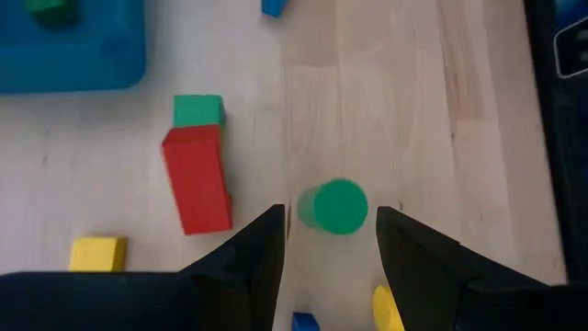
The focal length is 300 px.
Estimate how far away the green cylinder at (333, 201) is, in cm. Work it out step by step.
Physical size ~ 2.8 cm
Edge pixels: (333, 179), (333, 233)
Apparent size = 233 - 179 = 54 px
Depth = focal length * physical size / apparent size = 300 * 2.8 / 54 = 15.6 cm
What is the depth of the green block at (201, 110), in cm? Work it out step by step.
Physical size ~ 3.0 cm
Edge pixels: (174, 110), (222, 110)
Apparent size = 222 - 174 = 48 px
Depth = focal length * physical size / apparent size = 300 * 3.0 / 48 = 18.8 cm
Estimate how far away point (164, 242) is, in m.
0.201
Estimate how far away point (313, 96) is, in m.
0.233
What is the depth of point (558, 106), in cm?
25.7
